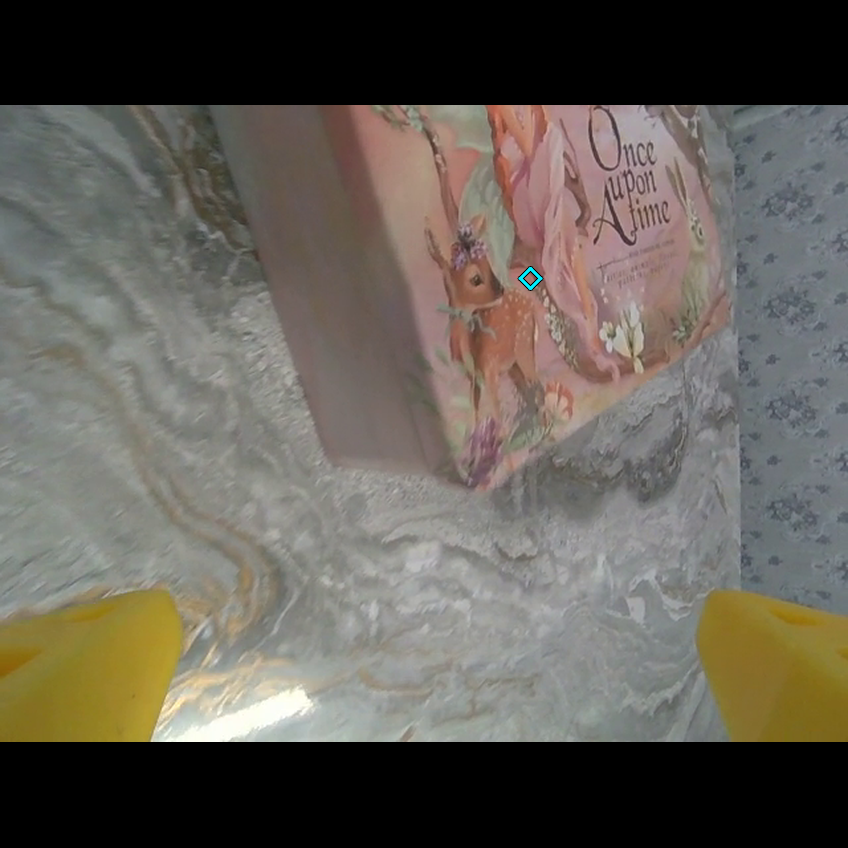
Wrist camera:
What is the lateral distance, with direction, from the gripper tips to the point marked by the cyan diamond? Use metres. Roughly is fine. 0.03 m to the right
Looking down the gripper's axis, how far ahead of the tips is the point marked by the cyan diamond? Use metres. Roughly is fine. 0.12 m
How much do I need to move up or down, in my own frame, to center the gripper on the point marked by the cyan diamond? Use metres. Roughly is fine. 0.04 m up
